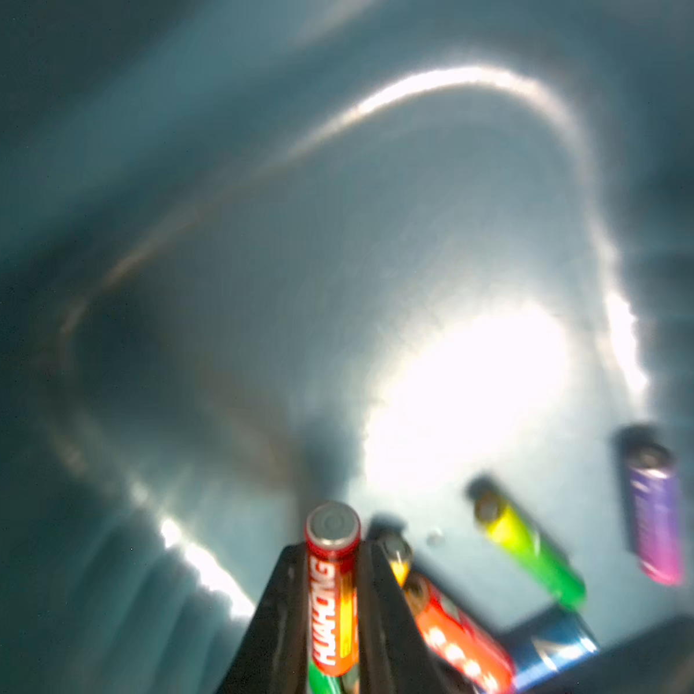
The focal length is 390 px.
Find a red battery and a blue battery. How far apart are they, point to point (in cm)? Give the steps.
Red battery: at (333, 526), depth ≈ 8.8 cm
Blue battery: at (553, 642), depth ≈ 13.2 cm
Offset across the image ≈ 9.4 cm
Depth offset = 13.2 - 8.8 = 4.4 cm
Distance = √(offset across the image² + depth offset²) = √(9.4² + 4.4²) = 10.4 cm
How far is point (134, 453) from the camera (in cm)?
10.5
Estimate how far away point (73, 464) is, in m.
0.099
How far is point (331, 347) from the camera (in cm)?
9.4
